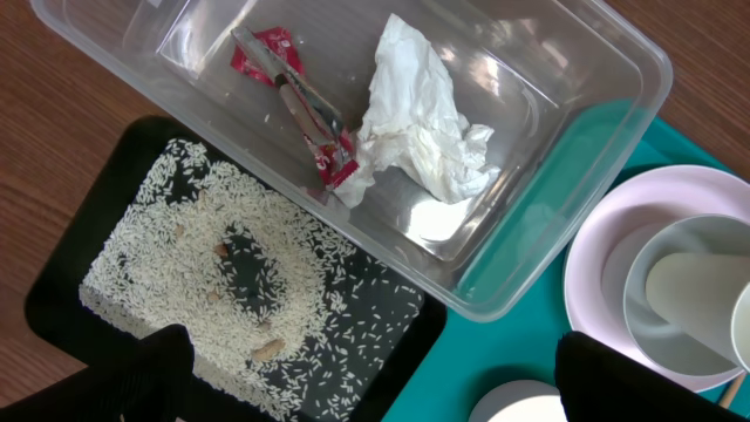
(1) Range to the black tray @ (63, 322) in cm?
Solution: 31.2 centimeters
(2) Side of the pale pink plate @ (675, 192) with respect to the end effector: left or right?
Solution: right
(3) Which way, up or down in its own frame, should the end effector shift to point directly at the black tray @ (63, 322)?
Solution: down
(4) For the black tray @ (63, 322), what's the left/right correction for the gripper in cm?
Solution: left by 25.9 centimeters
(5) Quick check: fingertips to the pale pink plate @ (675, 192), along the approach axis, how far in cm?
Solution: 21.5 centimeters
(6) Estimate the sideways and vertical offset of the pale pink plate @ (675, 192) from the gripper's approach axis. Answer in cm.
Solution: right by 24.6 centimeters, down by 5.0 centimeters
